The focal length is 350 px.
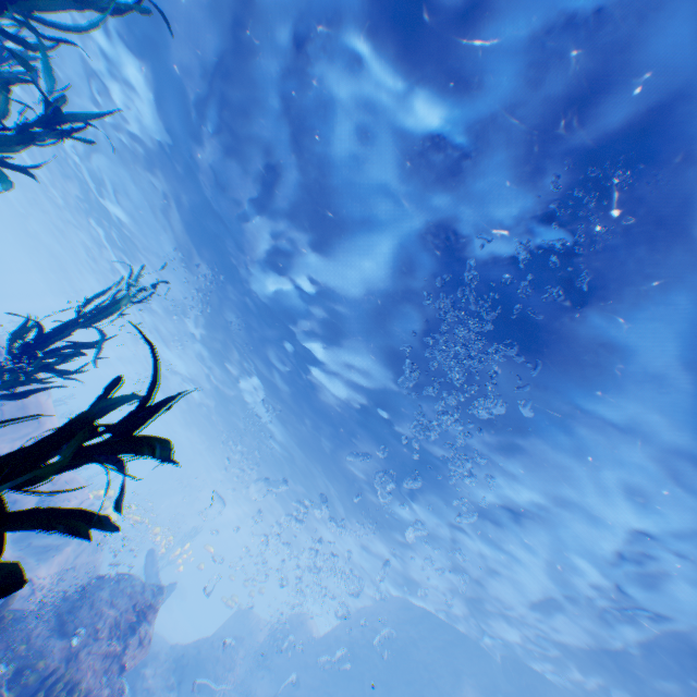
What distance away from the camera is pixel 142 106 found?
12.3m

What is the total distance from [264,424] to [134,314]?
15.7 metres

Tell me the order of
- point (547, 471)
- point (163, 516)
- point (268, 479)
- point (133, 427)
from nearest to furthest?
point (133, 427), point (547, 471), point (268, 479), point (163, 516)

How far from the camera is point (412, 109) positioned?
664cm

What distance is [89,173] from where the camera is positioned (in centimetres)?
1872

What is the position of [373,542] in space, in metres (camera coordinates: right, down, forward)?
(1.45, 11.49, 20.59)

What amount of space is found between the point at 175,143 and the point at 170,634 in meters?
44.6

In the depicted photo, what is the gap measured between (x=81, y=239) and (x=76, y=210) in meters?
3.85

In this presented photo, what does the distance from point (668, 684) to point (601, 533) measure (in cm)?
629

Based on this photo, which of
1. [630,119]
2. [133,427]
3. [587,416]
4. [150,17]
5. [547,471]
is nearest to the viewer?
[133,427]

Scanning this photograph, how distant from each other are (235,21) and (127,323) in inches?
1179

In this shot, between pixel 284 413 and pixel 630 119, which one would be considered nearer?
pixel 630 119

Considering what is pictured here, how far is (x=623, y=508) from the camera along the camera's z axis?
827cm

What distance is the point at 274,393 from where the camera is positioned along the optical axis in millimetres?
18266

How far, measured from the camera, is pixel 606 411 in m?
7.31

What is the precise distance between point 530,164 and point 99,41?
49.3 feet

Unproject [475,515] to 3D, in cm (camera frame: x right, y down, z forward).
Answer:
(451, 594, 1238)

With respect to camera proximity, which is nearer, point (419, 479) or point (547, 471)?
point (547, 471)

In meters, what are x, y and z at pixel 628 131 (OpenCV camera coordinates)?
(3.98, -3.09, 4.95)

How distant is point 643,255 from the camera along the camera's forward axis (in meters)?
5.57

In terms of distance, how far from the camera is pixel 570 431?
26.6 ft

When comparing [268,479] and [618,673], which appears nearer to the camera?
[618,673]

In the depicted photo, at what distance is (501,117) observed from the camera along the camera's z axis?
5.81 m
